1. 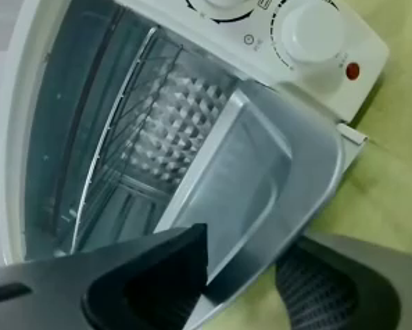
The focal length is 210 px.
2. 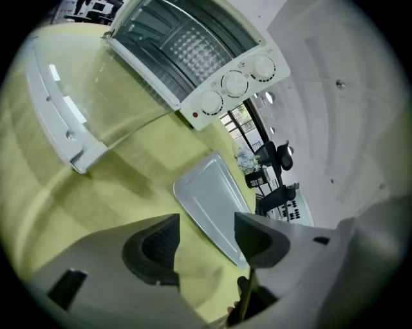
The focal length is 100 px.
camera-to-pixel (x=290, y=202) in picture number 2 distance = 4269 millimeters
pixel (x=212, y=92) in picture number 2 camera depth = 171 millimeters
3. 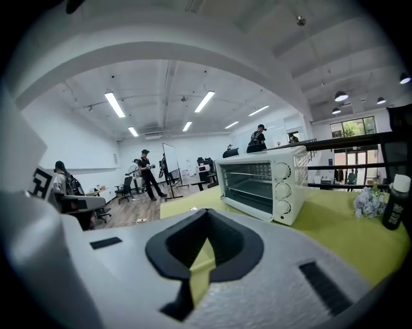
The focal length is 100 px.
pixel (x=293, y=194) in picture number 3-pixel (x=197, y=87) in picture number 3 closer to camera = pixel (x=293, y=194) in picture number 3
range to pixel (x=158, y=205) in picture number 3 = 2356 millimeters
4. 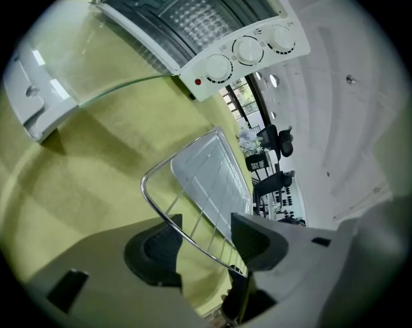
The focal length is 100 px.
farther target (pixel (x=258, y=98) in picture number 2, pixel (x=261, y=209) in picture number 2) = pixel (x=258, y=98) in picture number 2
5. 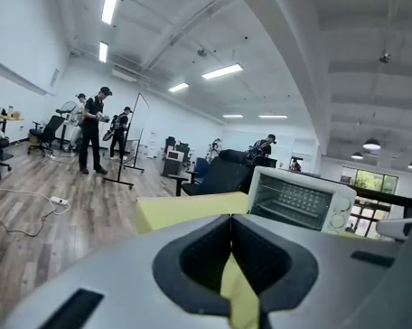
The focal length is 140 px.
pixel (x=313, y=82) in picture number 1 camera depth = 121 millimeters
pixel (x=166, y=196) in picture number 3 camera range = 3035 millimeters
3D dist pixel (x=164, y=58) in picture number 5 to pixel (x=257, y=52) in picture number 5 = 2709 millimeters
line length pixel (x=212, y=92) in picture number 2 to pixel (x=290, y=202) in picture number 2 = 6624 millimeters
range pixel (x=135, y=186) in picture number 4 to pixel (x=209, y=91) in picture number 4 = 206 millimeters
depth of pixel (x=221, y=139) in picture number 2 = 429 millimeters
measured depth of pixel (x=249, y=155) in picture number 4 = 503 millimeters
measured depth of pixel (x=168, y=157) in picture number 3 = 2833 millimeters
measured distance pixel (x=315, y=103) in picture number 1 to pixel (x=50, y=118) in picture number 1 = 224 millimeters
